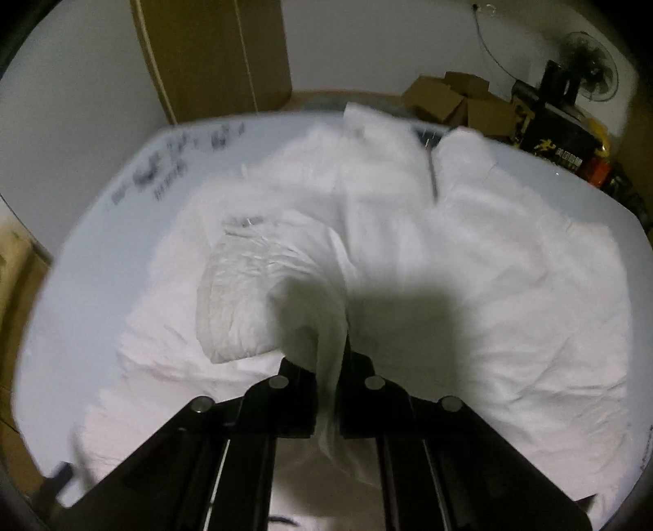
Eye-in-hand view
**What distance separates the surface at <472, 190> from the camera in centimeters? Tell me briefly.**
The scene depth at the surface at <472, 190> is 22.9 cm.

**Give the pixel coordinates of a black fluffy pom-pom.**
There isn't a black fluffy pom-pom in this view.

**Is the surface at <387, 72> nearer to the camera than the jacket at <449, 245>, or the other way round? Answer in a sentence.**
In the comparison between the jacket at <449, 245> and the surface at <387, 72>, the closer to the camera is the jacket at <449, 245>.

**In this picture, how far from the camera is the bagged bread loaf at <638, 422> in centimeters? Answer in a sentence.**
The camera can't see the bagged bread loaf from here.

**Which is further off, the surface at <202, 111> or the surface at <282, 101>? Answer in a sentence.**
As for the surface at <202, 111> and the surface at <282, 101>, the farther away is the surface at <282, 101>.

